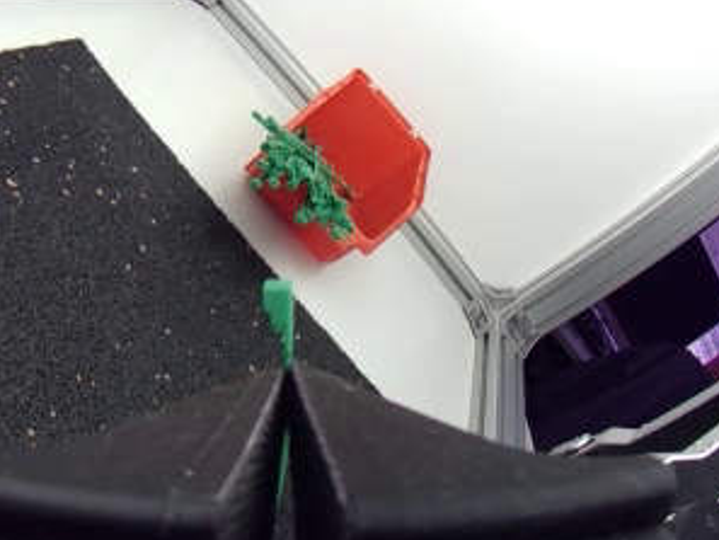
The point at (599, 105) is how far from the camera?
about 28.0 inches
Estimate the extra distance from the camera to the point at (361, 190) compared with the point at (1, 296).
about 18.1 inches
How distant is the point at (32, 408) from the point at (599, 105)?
about 29.9 inches
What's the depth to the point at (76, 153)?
about 13.9 inches
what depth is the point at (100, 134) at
about 15.1 inches
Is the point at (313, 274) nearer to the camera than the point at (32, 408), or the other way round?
the point at (32, 408)
